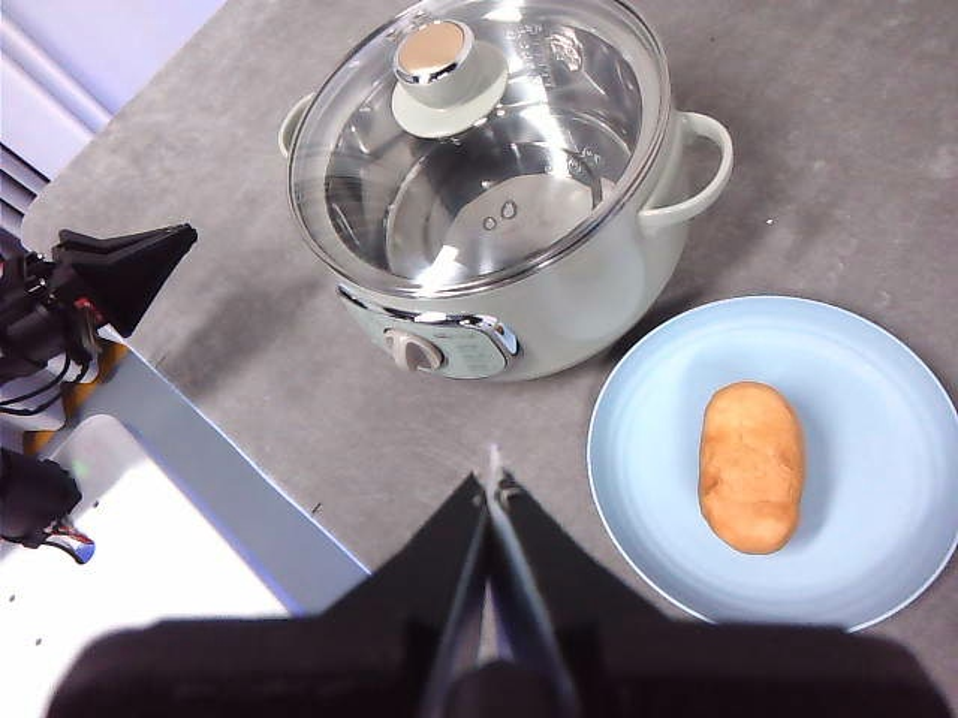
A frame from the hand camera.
Tell me how far into the scene the steamer sits, measured from the camera. Report lengths in cm.
I'd estimate 38.9 cm.

Next: overall length of the potato. Report lengths in cm.
It measures roughly 9.0 cm.

what is distance between the potato at (753, 464) and the plate at (868, 404)
Report lengths in cm.
I'd say 9.7 cm.

